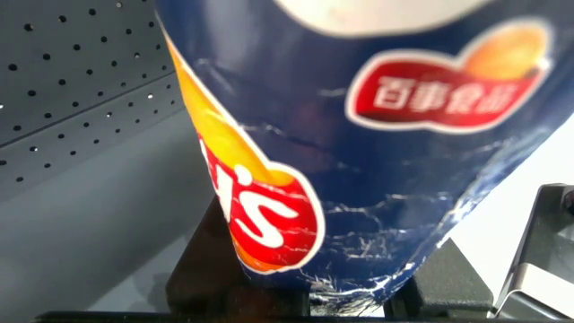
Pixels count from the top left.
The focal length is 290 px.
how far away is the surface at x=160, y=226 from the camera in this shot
That's 27.3 centimeters.
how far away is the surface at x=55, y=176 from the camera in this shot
That's 29.7 centimeters.
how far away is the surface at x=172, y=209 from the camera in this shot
That's 28.7 centimeters.
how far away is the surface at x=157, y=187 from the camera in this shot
That's 30.2 centimeters.
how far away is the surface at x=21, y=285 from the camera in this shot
That's 22.0 centimeters.
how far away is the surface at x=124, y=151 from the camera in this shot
That's 33.2 centimeters.
